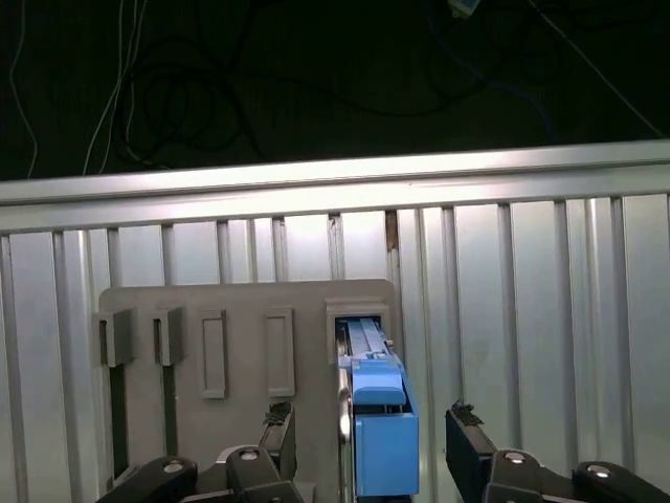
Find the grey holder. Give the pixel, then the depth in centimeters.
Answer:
(242, 326), 28.5 centimeters

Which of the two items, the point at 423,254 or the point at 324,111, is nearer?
the point at 423,254

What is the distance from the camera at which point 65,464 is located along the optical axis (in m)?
0.297

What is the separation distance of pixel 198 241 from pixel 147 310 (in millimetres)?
58

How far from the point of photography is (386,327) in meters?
0.254

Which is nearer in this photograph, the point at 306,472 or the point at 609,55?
the point at 306,472

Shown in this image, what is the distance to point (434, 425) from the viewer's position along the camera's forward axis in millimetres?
294

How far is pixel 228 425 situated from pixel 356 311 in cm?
12.6

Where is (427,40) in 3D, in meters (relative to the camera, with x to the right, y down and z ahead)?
(0.248, -0.577, 1.097)

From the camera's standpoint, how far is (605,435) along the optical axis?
29.1cm

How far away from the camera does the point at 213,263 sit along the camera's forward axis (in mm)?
294

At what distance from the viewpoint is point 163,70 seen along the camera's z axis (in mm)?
1126

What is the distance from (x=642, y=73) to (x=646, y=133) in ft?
0.521

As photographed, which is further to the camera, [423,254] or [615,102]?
[615,102]

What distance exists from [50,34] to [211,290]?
1.282 m

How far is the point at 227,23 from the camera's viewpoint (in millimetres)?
1112

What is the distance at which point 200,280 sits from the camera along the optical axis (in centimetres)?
29.4

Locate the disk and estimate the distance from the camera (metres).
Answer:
[382,441], 0.135 metres

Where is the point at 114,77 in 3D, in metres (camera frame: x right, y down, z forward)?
(-0.609, -0.497, 1.133)
